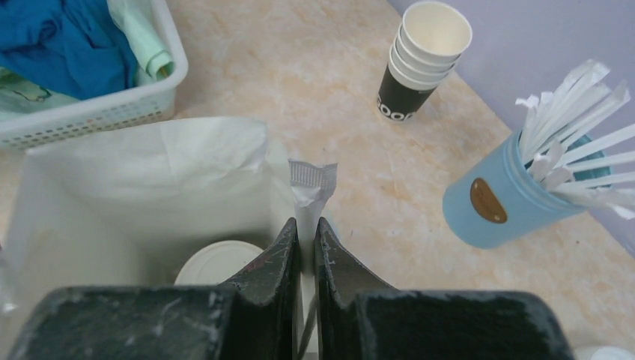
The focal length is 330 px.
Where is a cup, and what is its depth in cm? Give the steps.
Location: (499, 205)
Edges: (475, 166), (529, 232)
Apparent size = √((529 − 475)² + (232 − 166)²) = 85 px
Actual size ≈ 9.5 cm
Depth = focal length × actual size ÷ apparent size = 330 × 9.5 ÷ 85 = 36.9 cm
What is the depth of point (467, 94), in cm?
56.4
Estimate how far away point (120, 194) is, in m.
0.19
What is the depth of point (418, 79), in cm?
40.9
